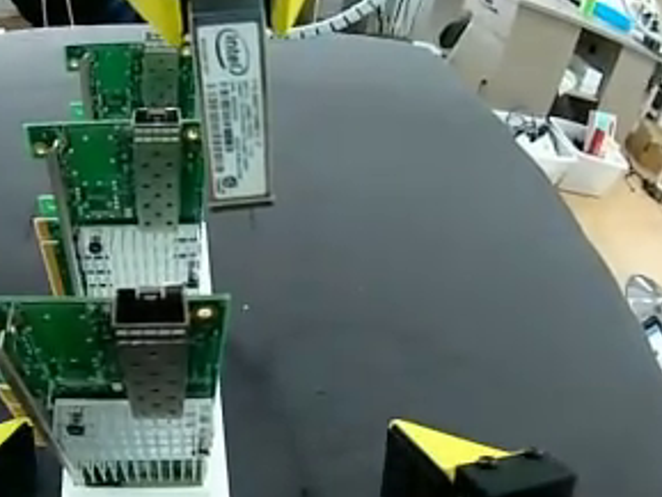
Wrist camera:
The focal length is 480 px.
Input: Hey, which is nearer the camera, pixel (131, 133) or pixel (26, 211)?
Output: pixel (131, 133)
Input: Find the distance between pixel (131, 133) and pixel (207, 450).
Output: approximately 11.6cm
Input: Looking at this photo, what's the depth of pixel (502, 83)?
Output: approximately 189.9cm
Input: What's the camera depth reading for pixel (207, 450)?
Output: approximately 15.8cm
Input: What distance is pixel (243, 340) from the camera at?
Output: approximately 27.5cm
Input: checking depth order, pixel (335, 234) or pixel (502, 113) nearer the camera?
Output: pixel (335, 234)
